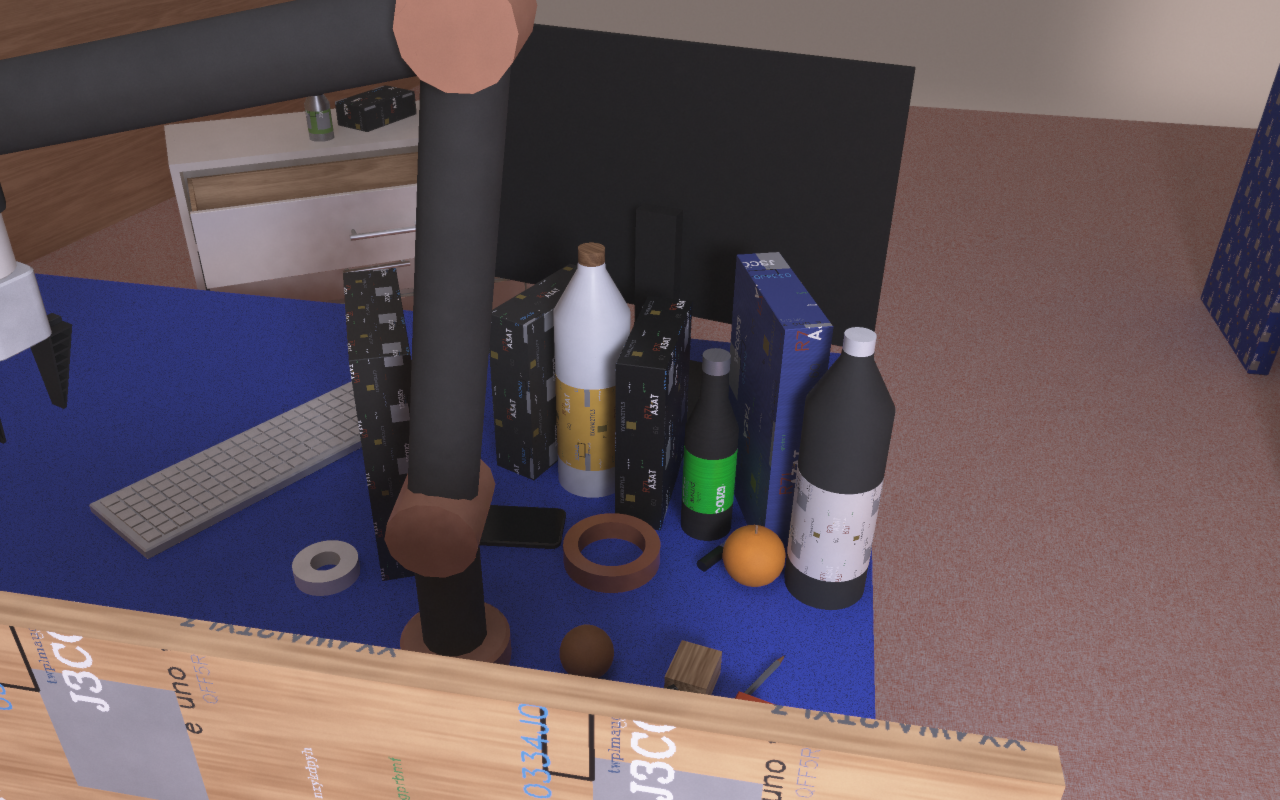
Which object has the greater depth, the ball @ (586, 651) or the surface at (688, 505)? -> My answer is the surface at (688, 505).
Figure out whether the box @ (380, 393) or the surface at (353, 484) is nearer the camera. -> It's the box @ (380, 393).
Could you estimate how far the keyboard @ (232, 474) is from the camera in m? -> It's about 1.27m away.
